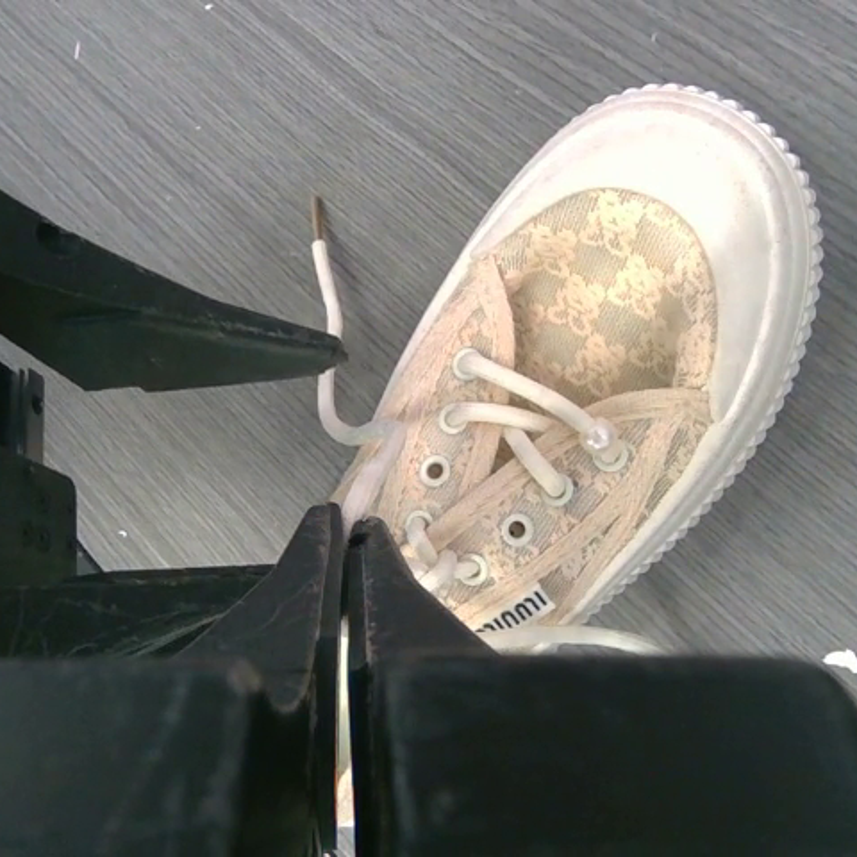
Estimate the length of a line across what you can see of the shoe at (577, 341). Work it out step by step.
True size ≈ 9.5 cm
Edges: (472, 239), (726, 484)
Size in the image = √((726 - 472)² + (484 - 239)²) = 353 px
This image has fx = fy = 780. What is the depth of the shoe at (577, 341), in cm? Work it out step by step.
Depth = focal length · true size / size in the image = 780 · 9.5 / 353 = 21.0 cm
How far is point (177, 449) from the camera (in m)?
0.322
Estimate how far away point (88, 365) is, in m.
0.198
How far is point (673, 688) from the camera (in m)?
0.034
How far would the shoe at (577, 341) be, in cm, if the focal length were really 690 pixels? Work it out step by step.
Depth = focal length · true size / size in the image = 690 · 9.5 / 353 = 18.6 cm
